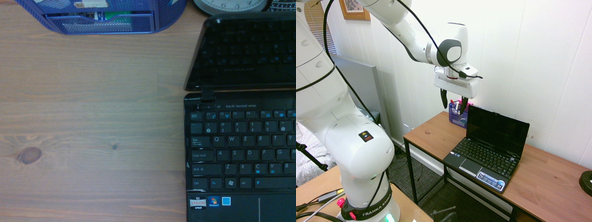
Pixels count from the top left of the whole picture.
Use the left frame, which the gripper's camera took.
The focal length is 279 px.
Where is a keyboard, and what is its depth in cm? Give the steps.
Location: (240, 152)
Edges: (239, 92), (242, 191)
Span in pixels = √((242 - 239)² + (191 - 92)²) = 99 px
Physical span ≈ 11.5 cm
Depth = focal length × physical span / span in pixels = 279 × 11.5 / 99 = 32.4 cm
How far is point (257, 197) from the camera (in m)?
0.320
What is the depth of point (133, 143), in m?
0.374
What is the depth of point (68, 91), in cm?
38.2
